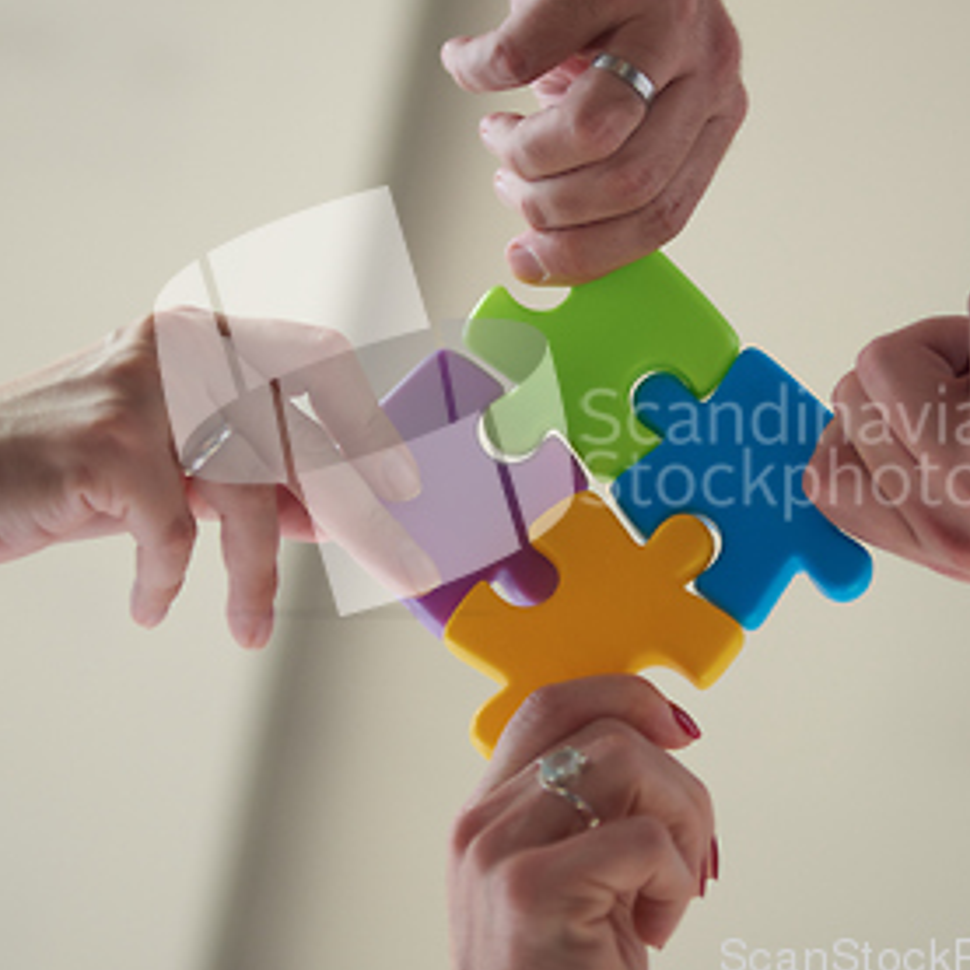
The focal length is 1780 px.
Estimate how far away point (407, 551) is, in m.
0.478
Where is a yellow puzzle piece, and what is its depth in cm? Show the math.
Pixel: (597, 611)
Endpoints: (460, 656), (712, 555)
Span in the image = sqrt((712 - 460)^2 + (656 - 555)^2) = 271 px
Actual span ≈ 7.2 cm
Depth = focal length * actual span / span in the image = 1780 * 7.2 / 271 = 47.3 cm
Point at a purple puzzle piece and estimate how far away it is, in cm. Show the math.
Pixel: (474, 488)
Endpoints: (439, 351), (513, 600)
Span in the image = sqrt((513 - 439)^2 + (600 - 351)^2) = 260 px
Actual span ≈ 7.0 cm
Depth = focal length * actual span / span in the image = 1780 * 7.0 / 260 = 47.9 cm
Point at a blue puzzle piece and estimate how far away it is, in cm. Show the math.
Pixel: (744, 485)
Endpoints: (670, 376), (838, 600)
Span in the image = sqrt((838 - 670)^2 + (600 - 376)^2) = 280 px
Actual span ≈ 7.6 cm
Depth = focal length * actual span / span in the image = 1780 * 7.6 / 280 = 48.3 cm
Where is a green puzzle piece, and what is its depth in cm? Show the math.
Pixel: (597, 358)
Endpoints: (488, 414), (719, 316)
Span in the image = sqrt((719 - 488)^2 + (414 - 316)^2) = 251 px
Actual span ≈ 6.9 cm
Depth = focal length * actual span / span in the image = 1780 * 6.9 / 251 = 48.9 cm
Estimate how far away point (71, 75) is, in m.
0.639
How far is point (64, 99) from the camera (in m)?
0.634
